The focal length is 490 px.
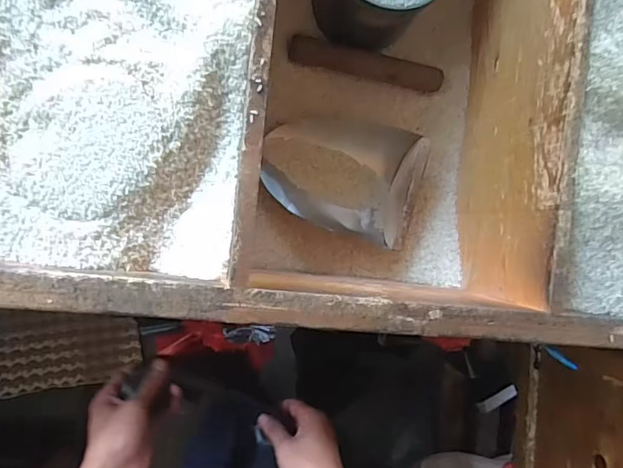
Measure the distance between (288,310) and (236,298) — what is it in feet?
0.143

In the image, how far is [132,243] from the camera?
1.382 feet

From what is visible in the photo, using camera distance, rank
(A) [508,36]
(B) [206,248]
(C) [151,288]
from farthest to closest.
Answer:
1. (A) [508,36]
2. (B) [206,248]
3. (C) [151,288]

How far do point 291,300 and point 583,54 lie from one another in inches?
13.86

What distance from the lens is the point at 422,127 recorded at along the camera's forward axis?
2.141 ft

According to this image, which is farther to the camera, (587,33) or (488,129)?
(488,129)

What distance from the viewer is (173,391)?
50.9 centimetres

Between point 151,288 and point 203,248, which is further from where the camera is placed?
point 203,248

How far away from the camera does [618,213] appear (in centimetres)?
44.7

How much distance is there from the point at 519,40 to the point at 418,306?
33.2 centimetres

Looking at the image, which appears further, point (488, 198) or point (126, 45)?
point (488, 198)

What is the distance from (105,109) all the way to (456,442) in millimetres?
1124

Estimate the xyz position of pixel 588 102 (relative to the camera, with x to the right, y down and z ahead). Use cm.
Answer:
(25.9, -12.3, 45.4)

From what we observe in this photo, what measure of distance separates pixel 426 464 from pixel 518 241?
72.6cm

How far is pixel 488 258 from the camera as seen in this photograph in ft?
1.822

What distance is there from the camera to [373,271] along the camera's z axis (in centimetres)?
62.2

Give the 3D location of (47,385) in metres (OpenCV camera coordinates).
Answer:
(-0.608, 0.350, 1.119)

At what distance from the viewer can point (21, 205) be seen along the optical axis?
0.398 m

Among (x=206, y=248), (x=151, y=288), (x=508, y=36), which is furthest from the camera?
(x=508, y=36)

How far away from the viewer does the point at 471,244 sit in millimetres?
597

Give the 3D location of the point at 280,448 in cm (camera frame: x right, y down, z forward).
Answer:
(-3.1, 21.7, 49.2)

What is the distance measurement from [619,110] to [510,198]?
5.02 inches

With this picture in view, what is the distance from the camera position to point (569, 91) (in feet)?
1.492
